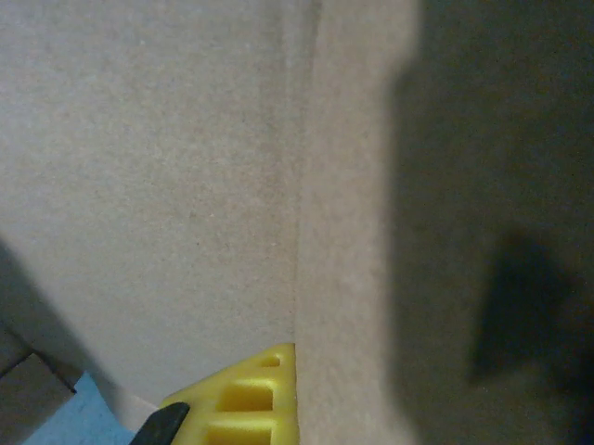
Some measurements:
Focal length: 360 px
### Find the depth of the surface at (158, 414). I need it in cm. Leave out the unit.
6.0

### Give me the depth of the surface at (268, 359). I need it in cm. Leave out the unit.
8.1

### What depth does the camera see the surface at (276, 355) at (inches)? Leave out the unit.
3.2

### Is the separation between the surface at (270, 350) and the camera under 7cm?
nope

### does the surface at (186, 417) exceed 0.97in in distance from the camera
yep

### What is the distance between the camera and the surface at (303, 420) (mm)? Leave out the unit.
63

